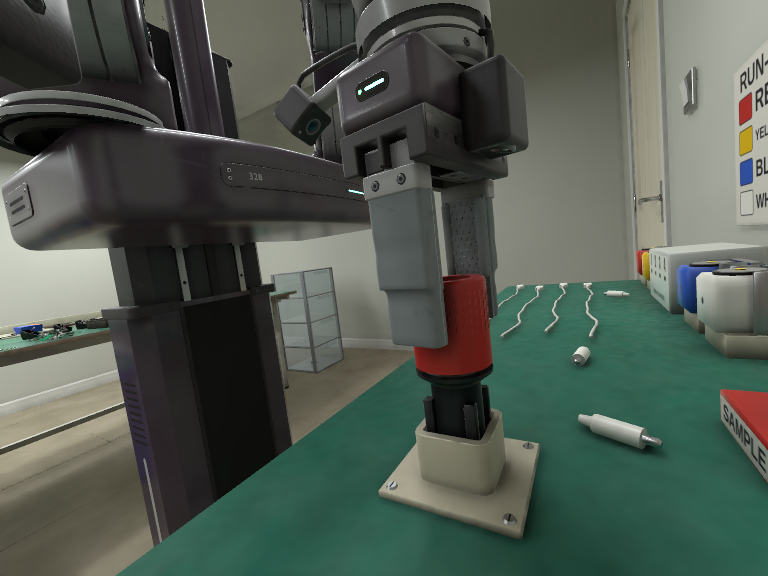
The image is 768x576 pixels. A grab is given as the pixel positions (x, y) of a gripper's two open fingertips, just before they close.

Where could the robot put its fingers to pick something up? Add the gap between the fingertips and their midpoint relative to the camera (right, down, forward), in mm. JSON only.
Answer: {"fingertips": [[588, 452], [615, 416]], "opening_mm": 54, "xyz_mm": [143, 95, 221]}

